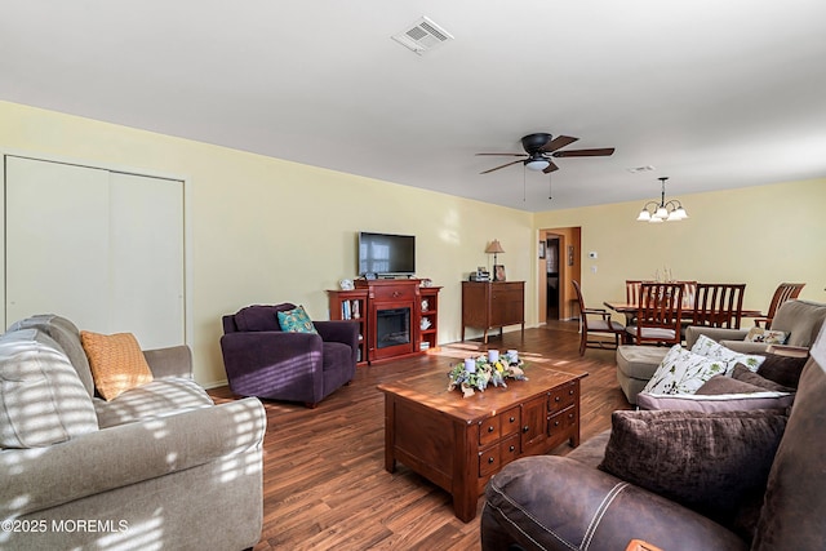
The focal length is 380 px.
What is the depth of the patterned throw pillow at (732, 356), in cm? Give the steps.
Edge pixels: (692, 345), (759, 368)
True size ≈ 37.0 cm
Size in the image = √((759 − 692)² + (368 − 345)²) = 71 px
Depth = focal length × true size / size in the image = 380 × 37.0 / 71 = 198.0 cm
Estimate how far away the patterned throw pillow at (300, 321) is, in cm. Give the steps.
Edge pixels: (277, 312), (317, 334)
True size ≈ 43.3 cm
Size in the image = √((317 − 277)² + (334 − 312)²) = 46 px
Depth = focal length × true size / size in the image = 380 × 43.3 / 46 = 357.7 cm
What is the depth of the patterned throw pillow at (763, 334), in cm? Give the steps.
Edge pixels: (747, 333), (786, 339)
True size ≈ 29.9 cm
Size in the image = √((786 − 747)² + (339 − 333)²) = 39 px
Depth = focal length × true size / size in the image = 380 × 29.9 / 39 = 291.3 cm
